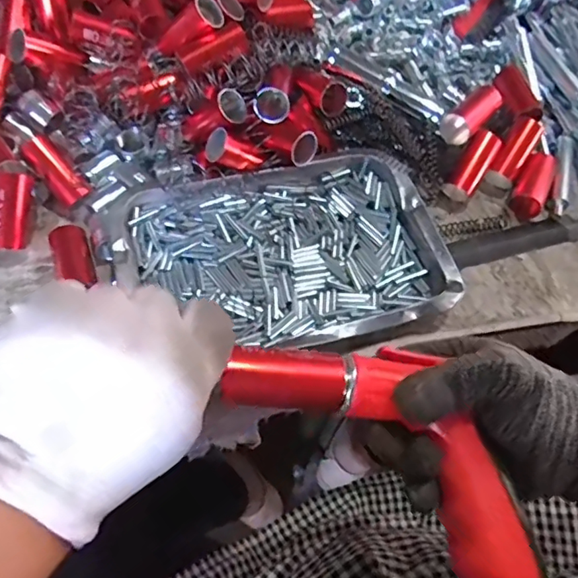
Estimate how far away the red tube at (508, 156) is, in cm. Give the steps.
Opposite edges: (534, 118), (491, 195)
True span ≈ 8.3 cm
Apparent span = √((534 - 491)² + (195 - 118)²) = 88 px
Focal length ≈ 520 px
Distance = focal length × true span / apparent span = 520 × 8.3 / 88 = 49.0 cm
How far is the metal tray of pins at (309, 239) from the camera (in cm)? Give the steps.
Opposite edges: (117, 281), (434, 223)
True span ≈ 26.2 cm
Apparent span = √((434 - 117)² + (281 - 223)²) = 322 px
Distance = focal length × true span / apparent span = 520 × 26.2 / 322 = 42.3 cm
